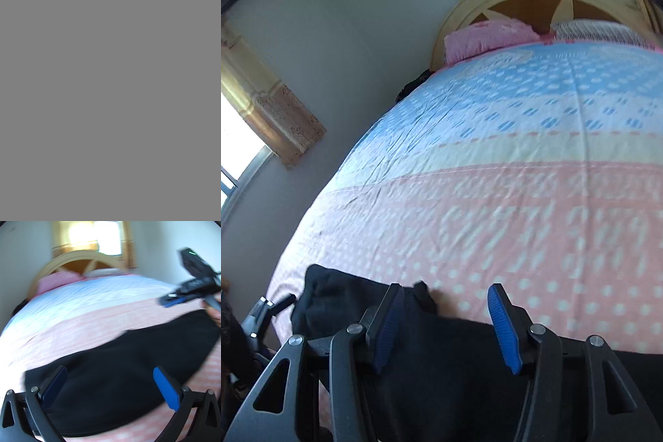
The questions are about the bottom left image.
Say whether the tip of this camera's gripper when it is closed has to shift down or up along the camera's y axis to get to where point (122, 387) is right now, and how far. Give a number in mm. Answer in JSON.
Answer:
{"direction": "down", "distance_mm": 43}

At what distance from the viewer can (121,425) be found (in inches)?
3.82

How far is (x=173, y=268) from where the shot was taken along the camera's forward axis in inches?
54.84

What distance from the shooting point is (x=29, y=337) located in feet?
0.958

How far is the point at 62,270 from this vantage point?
4.485 feet

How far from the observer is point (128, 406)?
0.115 metres

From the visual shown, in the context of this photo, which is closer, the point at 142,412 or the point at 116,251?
the point at 142,412

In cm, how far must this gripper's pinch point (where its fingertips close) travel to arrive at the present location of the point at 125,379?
4.8

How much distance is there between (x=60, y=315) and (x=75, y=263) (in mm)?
1505

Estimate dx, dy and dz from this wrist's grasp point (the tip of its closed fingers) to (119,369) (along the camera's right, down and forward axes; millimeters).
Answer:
(16, 23, 40)

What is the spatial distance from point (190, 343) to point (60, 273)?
153.0 cm

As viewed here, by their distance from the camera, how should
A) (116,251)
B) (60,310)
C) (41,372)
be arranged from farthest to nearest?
(116,251) > (60,310) > (41,372)

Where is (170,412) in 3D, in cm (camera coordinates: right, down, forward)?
(9.0, 11.8, 10.0)

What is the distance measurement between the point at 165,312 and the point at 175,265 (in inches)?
70.55

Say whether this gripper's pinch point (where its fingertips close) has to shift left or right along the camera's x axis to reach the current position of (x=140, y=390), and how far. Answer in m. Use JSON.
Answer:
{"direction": "right", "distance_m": 0.046}

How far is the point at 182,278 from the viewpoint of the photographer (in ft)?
4.341

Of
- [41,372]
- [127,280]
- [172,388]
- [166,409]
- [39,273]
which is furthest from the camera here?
[39,273]

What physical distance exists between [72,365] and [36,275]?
6.157 ft

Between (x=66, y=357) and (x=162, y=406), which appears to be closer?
(x=162, y=406)

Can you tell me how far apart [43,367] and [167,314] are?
0.387 meters

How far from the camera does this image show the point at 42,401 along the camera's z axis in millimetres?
52

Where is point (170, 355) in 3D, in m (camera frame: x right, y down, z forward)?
(0.120, 0.046, 0.179)

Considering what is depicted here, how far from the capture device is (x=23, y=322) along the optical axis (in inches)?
16.05

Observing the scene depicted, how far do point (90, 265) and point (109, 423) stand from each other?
1.915 metres

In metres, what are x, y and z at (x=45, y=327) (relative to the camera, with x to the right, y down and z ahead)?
(-0.240, -0.016, 0.329)

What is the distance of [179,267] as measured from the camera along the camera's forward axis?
4.176 ft
